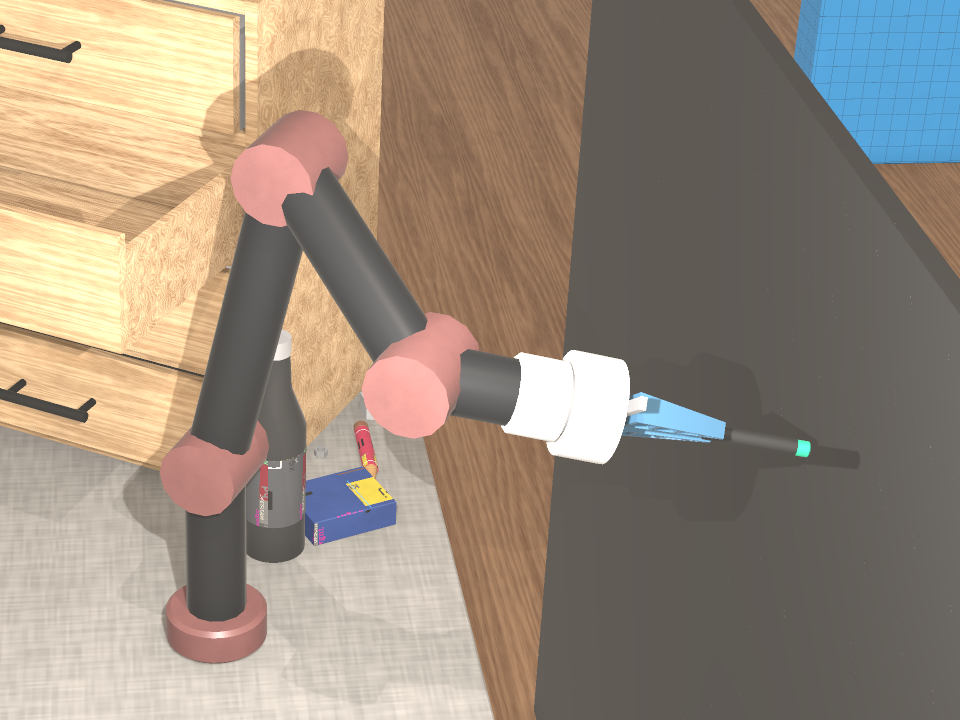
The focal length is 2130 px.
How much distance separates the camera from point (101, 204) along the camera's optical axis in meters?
2.084

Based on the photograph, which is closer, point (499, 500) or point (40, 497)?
point (40, 497)

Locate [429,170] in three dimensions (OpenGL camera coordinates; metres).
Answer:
(-0.119, 0.445, -5.011)

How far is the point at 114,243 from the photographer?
1783mm

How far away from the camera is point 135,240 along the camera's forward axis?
1824 mm

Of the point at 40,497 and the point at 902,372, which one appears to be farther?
the point at 40,497

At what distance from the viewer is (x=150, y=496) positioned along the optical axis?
2.127 metres

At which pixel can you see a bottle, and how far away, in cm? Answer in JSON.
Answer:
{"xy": [280, 471], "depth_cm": 198.9}

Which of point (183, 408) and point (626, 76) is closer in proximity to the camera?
point (183, 408)

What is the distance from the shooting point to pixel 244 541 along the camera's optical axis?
1879 millimetres

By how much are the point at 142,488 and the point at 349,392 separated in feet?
0.890

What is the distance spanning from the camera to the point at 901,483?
168.0 centimetres

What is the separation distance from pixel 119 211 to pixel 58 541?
0.324 meters

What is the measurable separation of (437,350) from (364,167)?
641mm

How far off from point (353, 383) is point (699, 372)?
37.2 centimetres

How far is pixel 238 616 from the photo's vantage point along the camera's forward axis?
6.247 ft

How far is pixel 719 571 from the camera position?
7.264 ft

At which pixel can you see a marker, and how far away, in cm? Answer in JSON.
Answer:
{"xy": [365, 447], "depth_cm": 219.9}

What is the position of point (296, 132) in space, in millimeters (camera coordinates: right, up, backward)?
(-143, 177, -1660)
